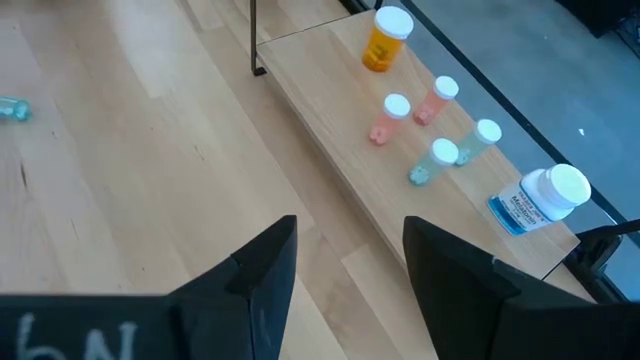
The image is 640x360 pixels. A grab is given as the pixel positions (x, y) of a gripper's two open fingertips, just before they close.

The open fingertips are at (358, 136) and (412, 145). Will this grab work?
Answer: No

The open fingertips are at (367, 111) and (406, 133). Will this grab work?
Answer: Yes

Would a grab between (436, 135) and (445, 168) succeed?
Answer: No

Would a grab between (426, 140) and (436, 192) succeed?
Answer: Yes

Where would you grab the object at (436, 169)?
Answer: [[413, 149], [448, 181]]

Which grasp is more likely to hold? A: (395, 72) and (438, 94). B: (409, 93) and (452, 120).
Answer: B

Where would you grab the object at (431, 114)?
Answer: [[416, 90], [451, 114]]

